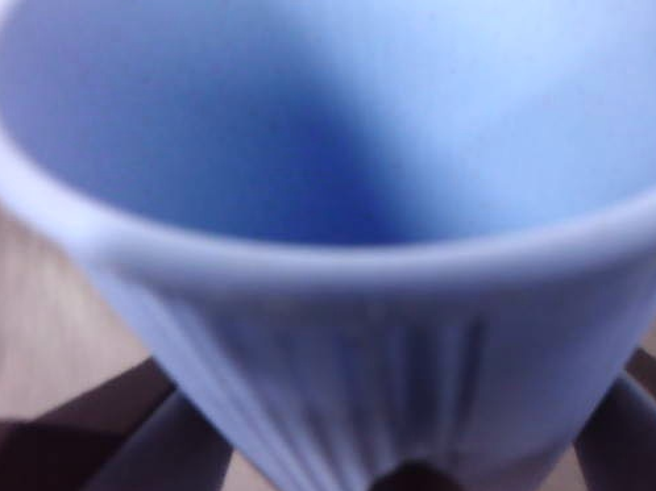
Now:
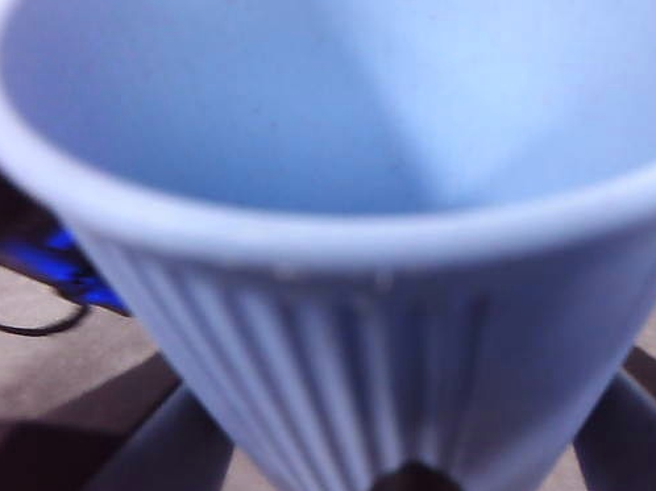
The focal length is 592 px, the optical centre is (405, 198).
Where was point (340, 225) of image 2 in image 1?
moved
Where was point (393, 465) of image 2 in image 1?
moved
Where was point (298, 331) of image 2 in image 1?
moved
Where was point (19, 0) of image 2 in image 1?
moved
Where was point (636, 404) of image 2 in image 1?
on the gripper
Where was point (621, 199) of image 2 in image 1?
moved
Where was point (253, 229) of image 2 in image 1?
moved
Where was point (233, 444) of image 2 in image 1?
on the gripper
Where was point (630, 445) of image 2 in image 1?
on the gripper
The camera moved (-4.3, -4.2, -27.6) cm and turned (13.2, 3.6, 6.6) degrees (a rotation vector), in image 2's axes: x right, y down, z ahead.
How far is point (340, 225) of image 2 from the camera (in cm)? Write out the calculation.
Same point in image 1: it moved, so can't triangulate
Depth by eye ≈ 5.3 cm
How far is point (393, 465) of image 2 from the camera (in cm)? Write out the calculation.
Same point in image 1: it moved, so can't triangulate
Depth by eye ≈ 7.5 cm
